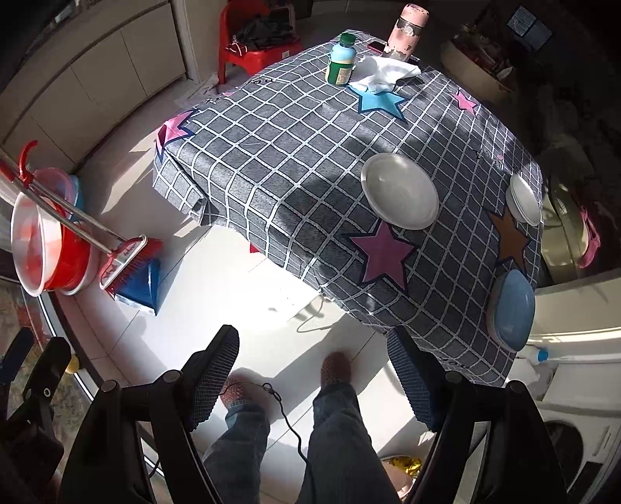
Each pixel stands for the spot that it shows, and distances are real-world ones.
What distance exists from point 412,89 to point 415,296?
533 millimetres

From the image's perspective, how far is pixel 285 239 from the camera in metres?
0.346

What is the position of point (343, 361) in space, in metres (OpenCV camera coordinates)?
(0.110, 0.343, 0.798)

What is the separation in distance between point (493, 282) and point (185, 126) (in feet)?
2.144

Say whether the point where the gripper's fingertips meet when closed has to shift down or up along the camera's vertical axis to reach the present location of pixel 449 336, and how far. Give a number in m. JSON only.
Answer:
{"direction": "down", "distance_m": 0.077}

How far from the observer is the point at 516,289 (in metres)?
0.328

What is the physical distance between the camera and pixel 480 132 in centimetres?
47.0

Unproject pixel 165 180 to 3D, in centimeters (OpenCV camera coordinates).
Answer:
(-27.3, -15.6, 36.5)

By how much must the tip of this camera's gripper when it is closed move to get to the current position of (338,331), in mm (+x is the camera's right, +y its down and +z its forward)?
(92, 207, 720)

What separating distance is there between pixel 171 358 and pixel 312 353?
1.772ft

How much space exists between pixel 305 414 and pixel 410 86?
1.110m

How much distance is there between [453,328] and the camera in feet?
1.059

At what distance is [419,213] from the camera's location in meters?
0.341

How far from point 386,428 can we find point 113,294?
1211 mm

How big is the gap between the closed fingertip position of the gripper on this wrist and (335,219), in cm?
22.8

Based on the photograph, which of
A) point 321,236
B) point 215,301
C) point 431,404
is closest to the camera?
point 431,404

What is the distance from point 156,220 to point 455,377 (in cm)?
107.4

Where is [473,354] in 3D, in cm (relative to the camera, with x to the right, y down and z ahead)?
(27.5, 15.3, 32.2)

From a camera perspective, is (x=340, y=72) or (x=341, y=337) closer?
(x=340, y=72)

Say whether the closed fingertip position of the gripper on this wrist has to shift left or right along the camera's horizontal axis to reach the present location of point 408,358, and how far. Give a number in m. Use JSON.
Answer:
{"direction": "right", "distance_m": 0.038}

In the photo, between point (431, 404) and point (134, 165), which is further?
point (134, 165)

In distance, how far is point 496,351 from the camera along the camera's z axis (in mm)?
330

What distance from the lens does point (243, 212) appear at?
0.355 meters

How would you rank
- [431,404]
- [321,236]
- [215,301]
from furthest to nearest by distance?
[215,301], [321,236], [431,404]

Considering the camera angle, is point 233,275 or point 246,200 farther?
point 233,275

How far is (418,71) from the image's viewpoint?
16.33 inches

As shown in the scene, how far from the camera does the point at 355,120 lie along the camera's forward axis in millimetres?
384
